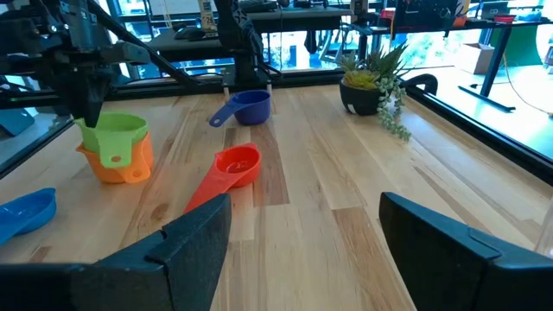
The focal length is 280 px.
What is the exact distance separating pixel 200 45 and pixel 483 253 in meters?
1.101

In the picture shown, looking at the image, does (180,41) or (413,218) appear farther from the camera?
(180,41)

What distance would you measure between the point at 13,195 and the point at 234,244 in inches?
12.57

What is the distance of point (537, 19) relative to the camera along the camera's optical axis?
2.493 metres

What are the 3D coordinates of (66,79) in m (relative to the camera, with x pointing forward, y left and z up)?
(0.342, 0.266, 0.094)

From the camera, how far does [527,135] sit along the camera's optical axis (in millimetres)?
2245

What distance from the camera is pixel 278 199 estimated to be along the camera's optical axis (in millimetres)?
341

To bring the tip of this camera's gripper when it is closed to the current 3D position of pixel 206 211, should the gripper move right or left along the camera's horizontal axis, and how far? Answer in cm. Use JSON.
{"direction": "left", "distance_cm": 3.4}

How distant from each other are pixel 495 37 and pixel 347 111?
3745 mm

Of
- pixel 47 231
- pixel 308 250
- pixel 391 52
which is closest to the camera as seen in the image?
pixel 308 250

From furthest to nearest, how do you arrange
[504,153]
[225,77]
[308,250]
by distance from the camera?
1. [225,77]
2. [504,153]
3. [308,250]

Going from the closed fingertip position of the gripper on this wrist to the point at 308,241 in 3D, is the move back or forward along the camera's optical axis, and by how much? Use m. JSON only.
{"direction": "forward", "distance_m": 0.173}

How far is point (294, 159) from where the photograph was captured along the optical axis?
0.420m

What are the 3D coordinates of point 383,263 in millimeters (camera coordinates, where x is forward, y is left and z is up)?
(255, -93, -98)

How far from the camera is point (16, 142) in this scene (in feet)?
8.618

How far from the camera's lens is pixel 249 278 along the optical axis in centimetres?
24.8

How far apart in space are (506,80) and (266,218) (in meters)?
4.125

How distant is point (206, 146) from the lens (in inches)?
18.39

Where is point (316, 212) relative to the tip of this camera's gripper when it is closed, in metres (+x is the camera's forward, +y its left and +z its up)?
(0.210, -0.029, -0.045)

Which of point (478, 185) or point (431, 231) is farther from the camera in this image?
point (478, 185)

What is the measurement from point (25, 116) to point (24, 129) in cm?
17.8

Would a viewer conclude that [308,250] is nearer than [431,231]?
No

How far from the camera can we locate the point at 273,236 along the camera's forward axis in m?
0.290

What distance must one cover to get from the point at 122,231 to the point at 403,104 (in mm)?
534

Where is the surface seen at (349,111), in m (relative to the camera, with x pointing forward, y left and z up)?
(0.568, -0.137, 0.090)

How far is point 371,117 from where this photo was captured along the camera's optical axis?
0.538 metres

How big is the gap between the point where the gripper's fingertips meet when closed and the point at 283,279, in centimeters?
16.4
